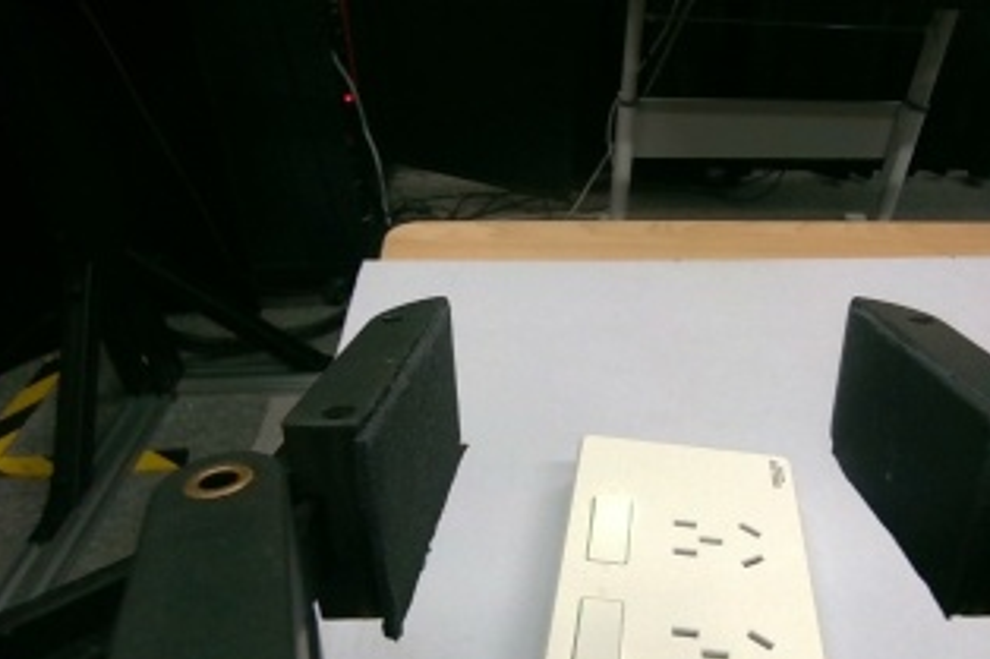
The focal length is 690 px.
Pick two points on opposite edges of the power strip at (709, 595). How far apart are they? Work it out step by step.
Actual size ≈ 8.2 cm
Opposite edges: (556, 595), (811, 595)
Size in the image = 811 - 556 = 255 px
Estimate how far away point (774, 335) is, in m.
0.390
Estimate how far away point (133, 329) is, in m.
1.174
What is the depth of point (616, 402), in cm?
33.1
